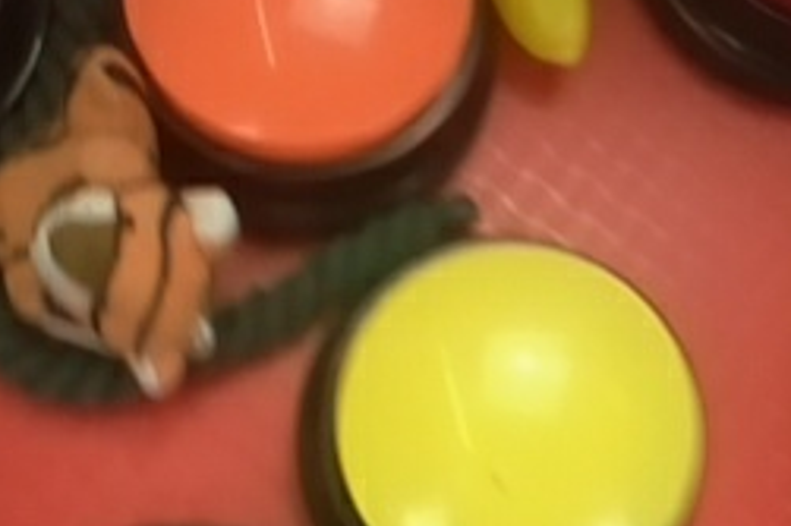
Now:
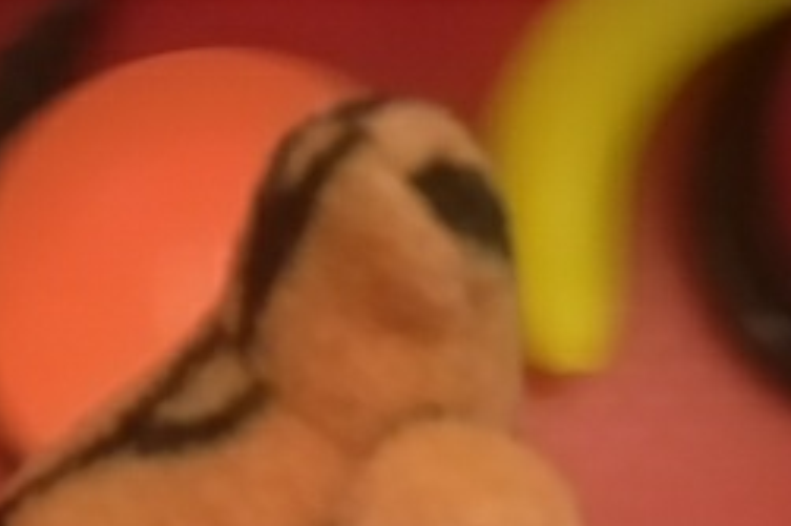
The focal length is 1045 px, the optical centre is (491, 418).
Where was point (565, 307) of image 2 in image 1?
[550, 11]
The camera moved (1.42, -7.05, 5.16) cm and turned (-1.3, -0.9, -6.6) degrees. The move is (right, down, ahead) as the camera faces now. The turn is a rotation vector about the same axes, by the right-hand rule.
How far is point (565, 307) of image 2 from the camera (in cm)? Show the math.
In image 1: (550, 11)
Lens distortion: small
With the camera's turn undone = (550, 11) rotated by (1.3, 0.9, 6.6) degrees = (615, -7)
Shift in y = -7 − 307 = -314 px
Pixels from centre = -7 − 418 = -425 px
Depth = (focal length × move down − pixels from centre × move ahead) / shift = (1045 × (-7.05) − (-425) × 5.16) / (-314) = (-7367.25 − (-2193)) / (-314) = -5174.25 / (-314) = 16.5 cm
